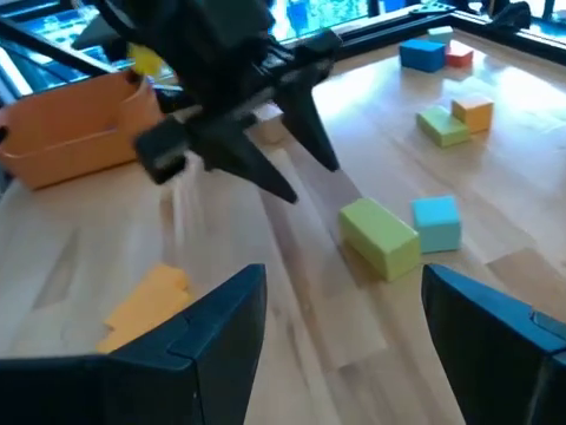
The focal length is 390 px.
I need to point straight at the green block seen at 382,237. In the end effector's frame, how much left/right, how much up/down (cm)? Right 3.7 cm, then down 5.2 cm.
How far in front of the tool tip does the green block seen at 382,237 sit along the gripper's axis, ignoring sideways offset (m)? 0.144 m.
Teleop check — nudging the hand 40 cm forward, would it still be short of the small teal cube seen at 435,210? No.
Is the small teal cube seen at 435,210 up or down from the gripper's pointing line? Down.
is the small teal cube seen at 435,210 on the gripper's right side Yes.
